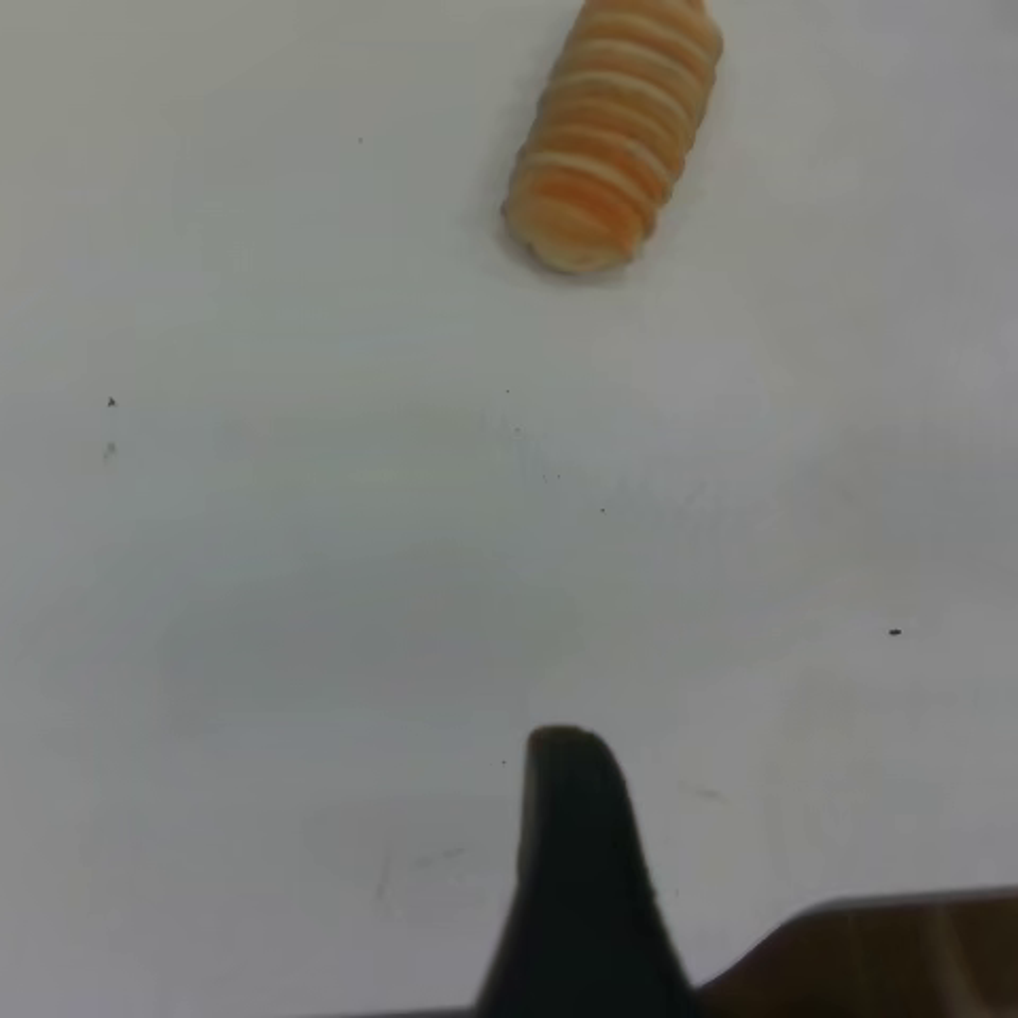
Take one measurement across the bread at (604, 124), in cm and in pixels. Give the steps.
Physical size ~ 6.1 cm
Edge pixels: (542, 100), (684, 156)
Apparent size = sqrt((684 - 542)**2 + (156 - 100)**2) = 153 px
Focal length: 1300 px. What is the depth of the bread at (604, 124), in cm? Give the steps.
Depth = focal length * physical size / apparent size = 1300 * 6.1 / 153 = 51.8 cm
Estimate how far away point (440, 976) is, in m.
0.086
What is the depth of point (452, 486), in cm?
48.6
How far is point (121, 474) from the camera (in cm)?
49.4
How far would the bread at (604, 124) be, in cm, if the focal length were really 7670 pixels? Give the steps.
Depth = focal length * physical size / apparent size = 7670 * 6.1 / 153 = 305.8 cm
